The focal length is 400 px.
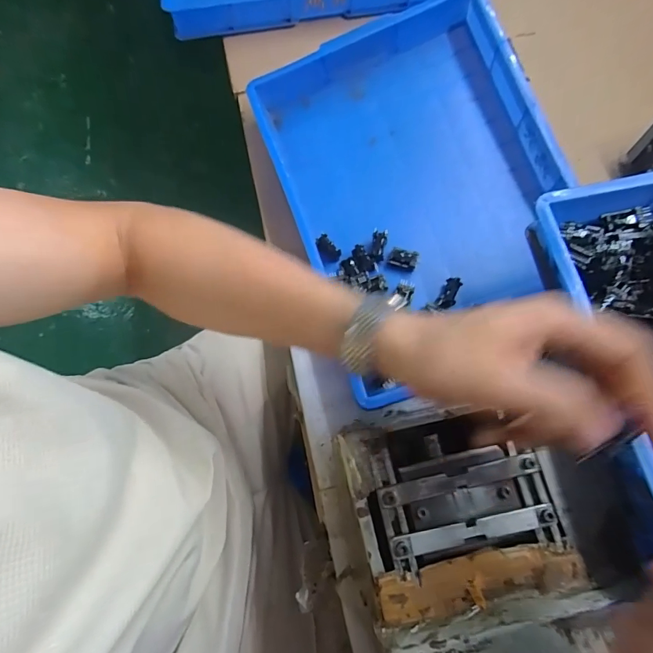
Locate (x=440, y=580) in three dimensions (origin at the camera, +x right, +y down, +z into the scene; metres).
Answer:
(0.081, 0.180, 0.285)

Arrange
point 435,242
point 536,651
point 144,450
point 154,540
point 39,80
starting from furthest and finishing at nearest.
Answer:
point 39,80 > point 435,242 > point 144,450 > point 154,540 > point 536,651

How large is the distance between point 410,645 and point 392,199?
43.5 centimetres

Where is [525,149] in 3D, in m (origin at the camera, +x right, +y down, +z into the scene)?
(0.217, -0.193, 0.438)

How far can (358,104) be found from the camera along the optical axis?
49.4 cm

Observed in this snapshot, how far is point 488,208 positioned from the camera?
0.457 meters

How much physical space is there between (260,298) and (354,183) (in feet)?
0.950

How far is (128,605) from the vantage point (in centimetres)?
25.7

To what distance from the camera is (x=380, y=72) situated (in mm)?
492

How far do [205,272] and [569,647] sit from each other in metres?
0.349

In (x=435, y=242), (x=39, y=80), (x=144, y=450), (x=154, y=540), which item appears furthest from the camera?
(x=39, y=80)

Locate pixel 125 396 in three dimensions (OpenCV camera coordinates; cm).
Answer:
(-20.6, 7.2, 41.2)

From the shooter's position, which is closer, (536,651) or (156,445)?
(536,651)

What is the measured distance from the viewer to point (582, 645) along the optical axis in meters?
0.257

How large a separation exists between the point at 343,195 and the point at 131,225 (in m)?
0.288

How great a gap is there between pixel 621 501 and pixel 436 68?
481mm

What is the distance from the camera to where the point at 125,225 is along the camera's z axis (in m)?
0.299

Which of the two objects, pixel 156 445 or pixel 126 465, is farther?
pixel 156 445

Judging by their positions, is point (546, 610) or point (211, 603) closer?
point (546, 610)

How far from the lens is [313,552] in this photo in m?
0.373

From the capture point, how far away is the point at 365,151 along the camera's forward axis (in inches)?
19.69

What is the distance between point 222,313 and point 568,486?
29.4 cm

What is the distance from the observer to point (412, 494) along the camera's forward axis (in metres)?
0.297
